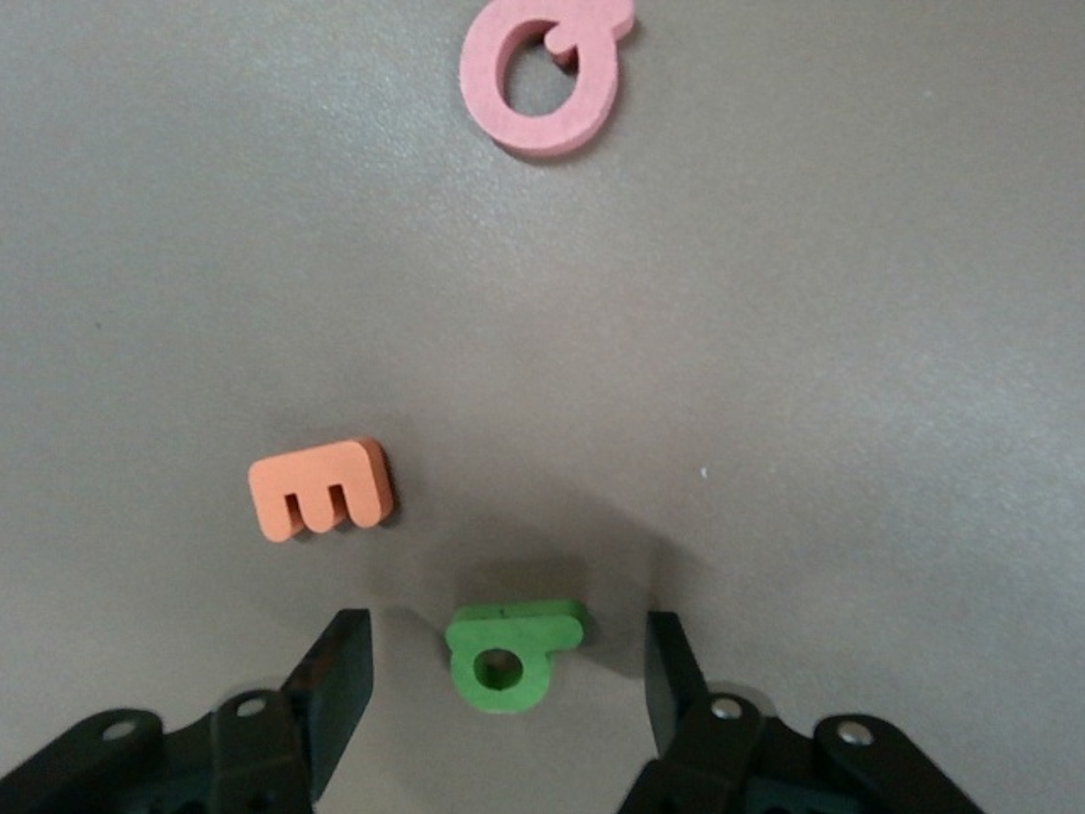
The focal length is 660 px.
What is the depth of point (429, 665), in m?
0.165
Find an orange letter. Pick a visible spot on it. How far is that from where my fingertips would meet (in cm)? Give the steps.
Where the fingertips would meet: at (506, 662), depth ≈ 16.4 cm
Orange letter: at (324, 489), depth ≈ 15.4 cm
Ahead = object depth − fingertip depth = 15.4 − 16.4 = -1.0 cm
Right of the fingertips ≈ -4.2 cm
Down from the fingertips ≈ -4.5 cm
Distance = √(ahead² + right² + down²) = √((-1.0)² + (-4.2)² + (-4.5)²) = 6.2 cm
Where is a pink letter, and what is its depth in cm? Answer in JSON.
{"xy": [546, 77], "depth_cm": 14.1}
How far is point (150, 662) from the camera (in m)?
0.177
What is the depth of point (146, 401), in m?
0.166
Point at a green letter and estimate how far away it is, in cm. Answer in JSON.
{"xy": [511, 652], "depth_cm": 15.3}
